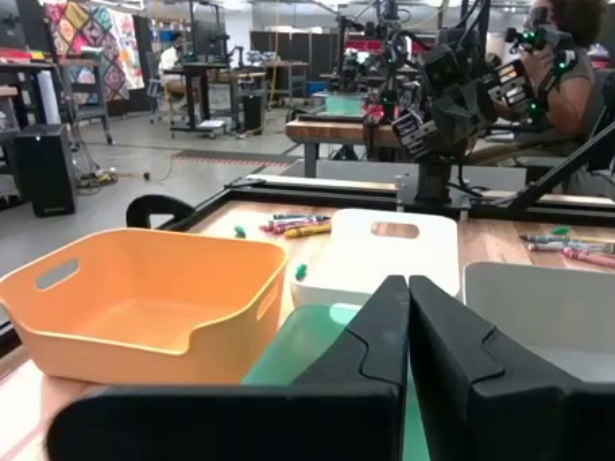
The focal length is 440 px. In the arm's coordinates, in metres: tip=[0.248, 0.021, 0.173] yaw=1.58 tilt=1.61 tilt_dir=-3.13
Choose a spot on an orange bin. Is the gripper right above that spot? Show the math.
Orange bin: pixel (143, 306)
Where the gripper would land: below the picture
Offset right in the picture ~ -0.239 m
Offset up in the picture ~ 0.299 m
Picture right, in the arm's axes = (cos(yaw), sin(yaw)) = (cos(1.58), sin(1.58)) = (-0.009, 1.000)
Picture up, in the arm's axes = (-sin(yaw), cos(yaw)) = (-1.000, -0.009)
Move = offset right * picture right + offset up * picture up = -0.239 * (-0.009, 1.000) + 0.299 * (-1.000, -0.009) = (-0.297, -0.242) m
Goal = tip + move = (0.248, 0.021) + (-0.297, -0.242) = (-0.049, -0.221) m
Distance to move = sqrt((-0.297)**2 + (-0.242)**2) = 0.383 m
Lined up (within 0.02 m)? 0.383 >= 0.02, so no
